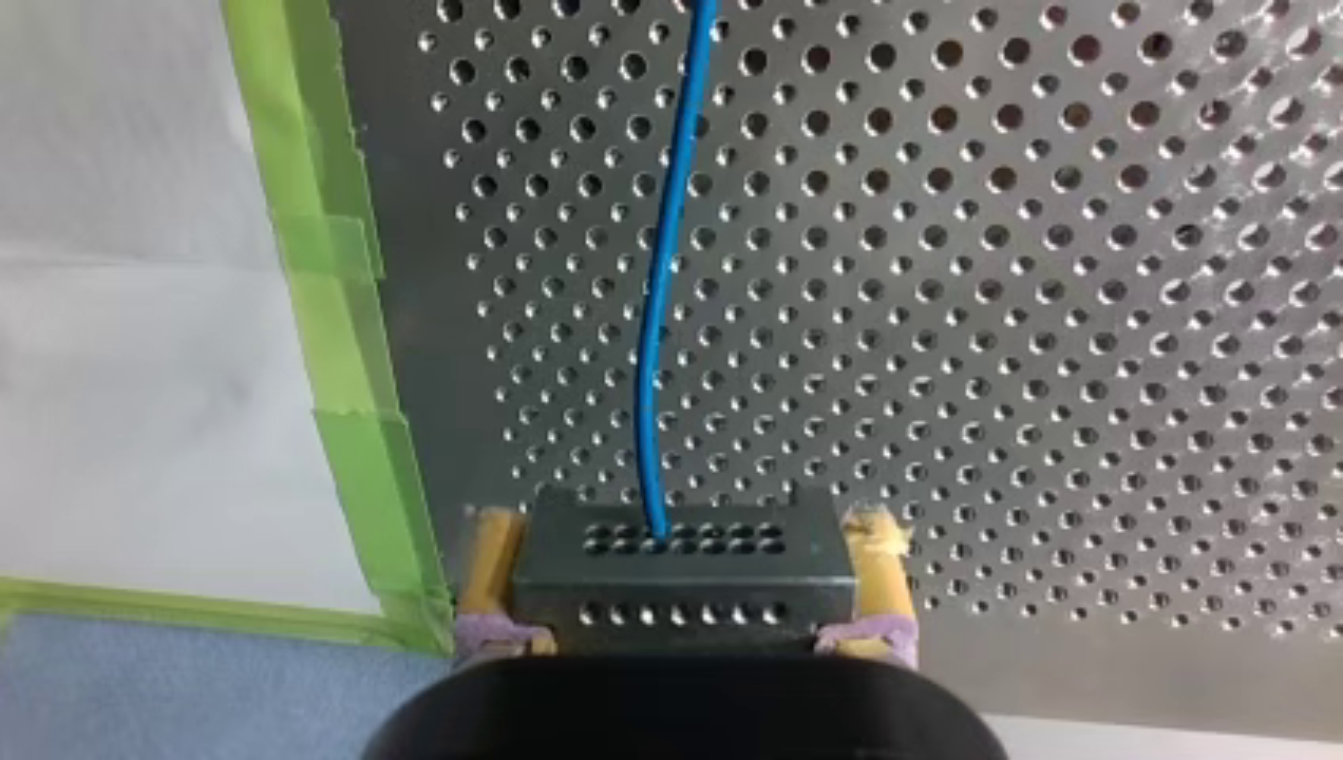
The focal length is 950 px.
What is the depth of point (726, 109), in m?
0.314
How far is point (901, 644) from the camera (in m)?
0.113
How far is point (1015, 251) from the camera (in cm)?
32.4
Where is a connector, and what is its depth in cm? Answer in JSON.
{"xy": [679, 600], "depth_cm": 10.9}
